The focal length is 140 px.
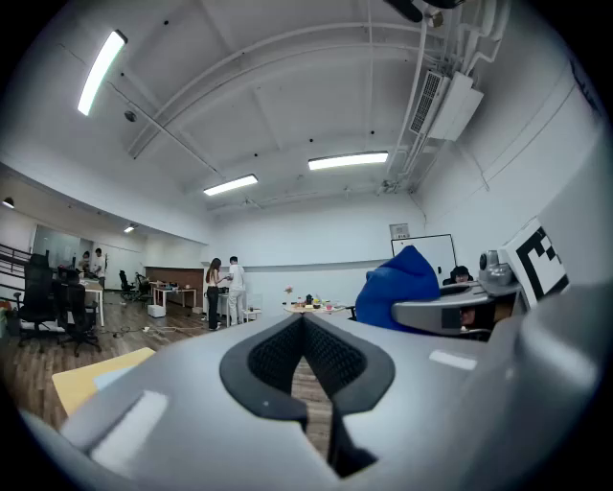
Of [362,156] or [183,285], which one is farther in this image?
[183,285]

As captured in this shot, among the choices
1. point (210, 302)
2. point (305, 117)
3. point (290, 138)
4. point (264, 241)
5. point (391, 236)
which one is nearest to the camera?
point (305, 117)

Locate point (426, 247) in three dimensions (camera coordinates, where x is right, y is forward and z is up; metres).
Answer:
(2.243, 2.202, -0.075)

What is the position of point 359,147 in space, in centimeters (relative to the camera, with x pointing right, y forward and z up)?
(105.7, 239.2, 187.0)

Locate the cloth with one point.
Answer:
[397, 285]

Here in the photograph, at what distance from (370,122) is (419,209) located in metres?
2.63

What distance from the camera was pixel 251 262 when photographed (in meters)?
3.88

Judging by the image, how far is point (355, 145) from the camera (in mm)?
2355

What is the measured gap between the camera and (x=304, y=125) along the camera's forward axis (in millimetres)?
2010

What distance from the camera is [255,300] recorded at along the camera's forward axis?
3.32 m

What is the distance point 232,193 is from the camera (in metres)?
3.58

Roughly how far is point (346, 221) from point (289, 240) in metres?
1.55

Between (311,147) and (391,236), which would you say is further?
(391,236)

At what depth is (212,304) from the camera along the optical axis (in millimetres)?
2832

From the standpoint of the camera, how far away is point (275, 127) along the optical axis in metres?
1.98

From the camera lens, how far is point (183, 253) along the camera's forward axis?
4338 millimetres

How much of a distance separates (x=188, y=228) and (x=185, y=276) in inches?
87.42

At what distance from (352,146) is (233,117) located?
7.145 feet
